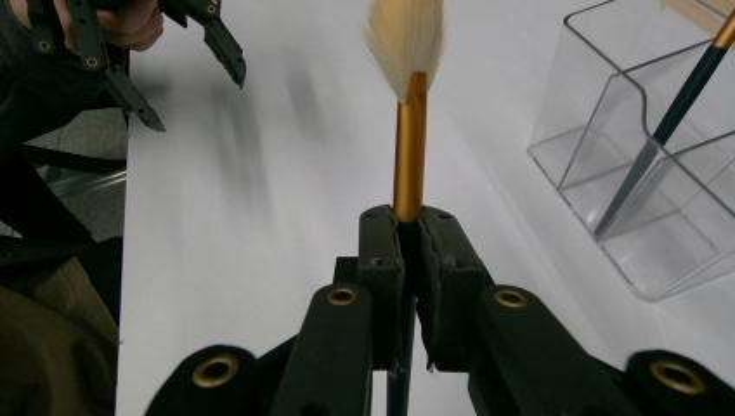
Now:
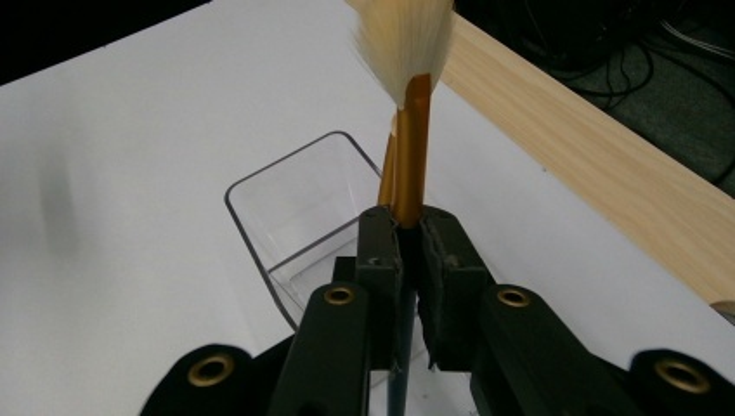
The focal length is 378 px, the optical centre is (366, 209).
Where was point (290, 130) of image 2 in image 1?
[511, 33]
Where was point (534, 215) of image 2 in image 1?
out of view
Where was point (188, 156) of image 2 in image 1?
hidden
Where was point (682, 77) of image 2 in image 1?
out of view
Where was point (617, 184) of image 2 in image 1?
out of view
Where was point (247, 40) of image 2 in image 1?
out of view
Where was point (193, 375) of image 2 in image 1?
on the gripper
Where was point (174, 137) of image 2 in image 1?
hidden
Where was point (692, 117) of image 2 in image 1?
out of view
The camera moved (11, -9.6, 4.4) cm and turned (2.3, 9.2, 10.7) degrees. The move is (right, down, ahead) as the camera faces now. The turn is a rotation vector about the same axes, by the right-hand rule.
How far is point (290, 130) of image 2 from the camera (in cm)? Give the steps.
Match in image 1: (511, 33)
Lens distortion: small
With the camera's turn undone = (511, 33) rotated by (-2.3, -9.2, -10.7) degrees = (412, 41)
Disparity in x = 412 - 290 = 122 px
Pixels from centre = 412 - 366 = 46 px
Depth = (focal length × move right - pixels from centre × move ahead) / disparity = (378 × 11 - 46 × 4.4) / 122 = (4158 - 202.4) / 122 = 3955.6 / 122 = 32.4 cm
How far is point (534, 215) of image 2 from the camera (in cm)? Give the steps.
Match in image 1: out of view, so can't triangulate
Estimated depth ≈ 25.5 cm
